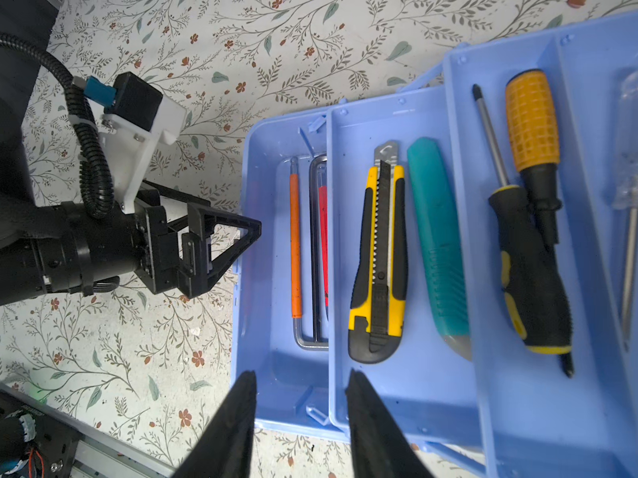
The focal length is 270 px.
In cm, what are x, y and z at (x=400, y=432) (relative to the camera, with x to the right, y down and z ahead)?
(2.0, 4.6, 7.0)

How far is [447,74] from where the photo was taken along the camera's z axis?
0.582 ft

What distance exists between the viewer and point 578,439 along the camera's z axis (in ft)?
0.495

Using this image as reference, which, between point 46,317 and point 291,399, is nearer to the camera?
point 291,399

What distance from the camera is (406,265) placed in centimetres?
20.1

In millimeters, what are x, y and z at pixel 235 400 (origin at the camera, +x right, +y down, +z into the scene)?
(-22, 41, 71)

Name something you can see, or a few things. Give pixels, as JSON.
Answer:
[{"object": "clear-handled screwdrivers", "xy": [637, 136]}]

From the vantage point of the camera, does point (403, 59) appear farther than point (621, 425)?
Yes

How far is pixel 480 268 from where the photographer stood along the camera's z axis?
167 millimetres

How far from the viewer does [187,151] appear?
38.4cm

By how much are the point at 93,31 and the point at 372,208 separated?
673mm

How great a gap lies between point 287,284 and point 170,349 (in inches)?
6.96

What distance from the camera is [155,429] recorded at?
0.321m

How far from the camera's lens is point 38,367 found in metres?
0.384

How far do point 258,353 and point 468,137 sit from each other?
9.85 inches

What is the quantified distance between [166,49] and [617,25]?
1.777 ft

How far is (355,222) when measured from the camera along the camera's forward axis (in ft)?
0.748

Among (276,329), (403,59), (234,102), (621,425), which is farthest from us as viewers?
(234,102)
